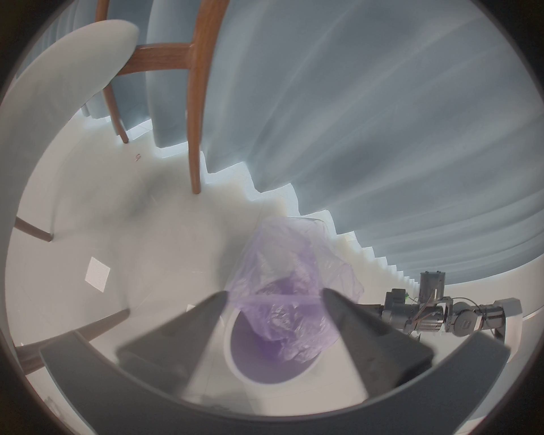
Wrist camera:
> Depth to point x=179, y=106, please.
0.275 m
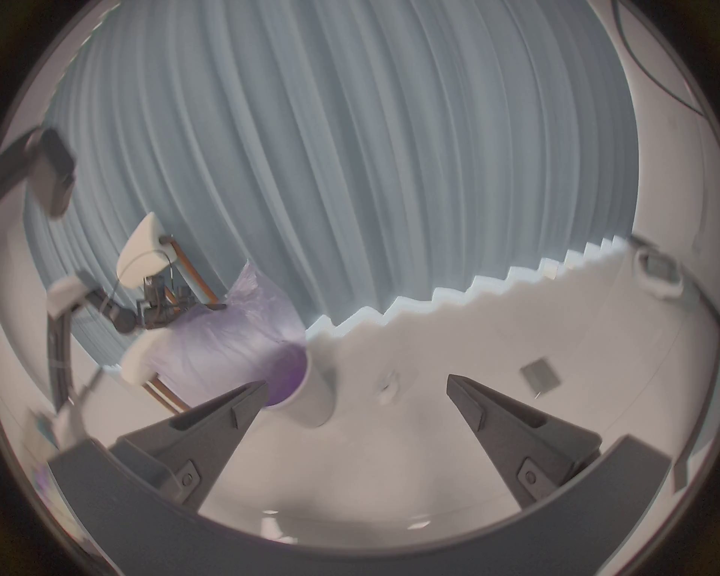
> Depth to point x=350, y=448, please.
0.474 m
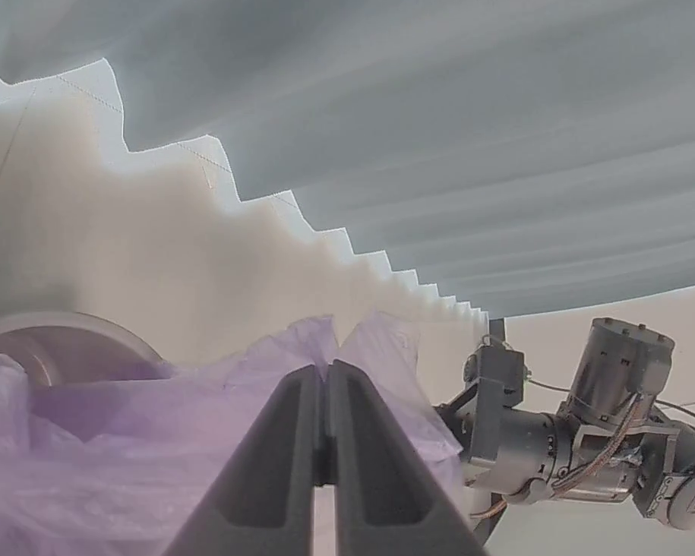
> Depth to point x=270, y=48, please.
0.317 m
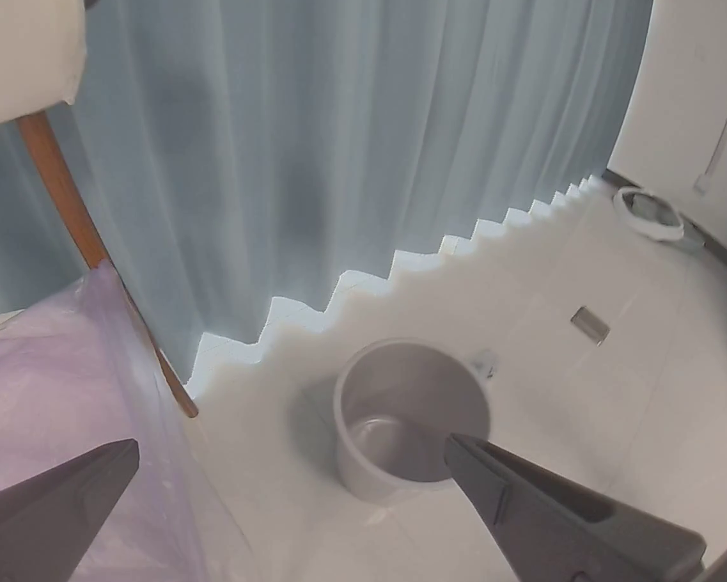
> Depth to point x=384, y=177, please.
0.722 m
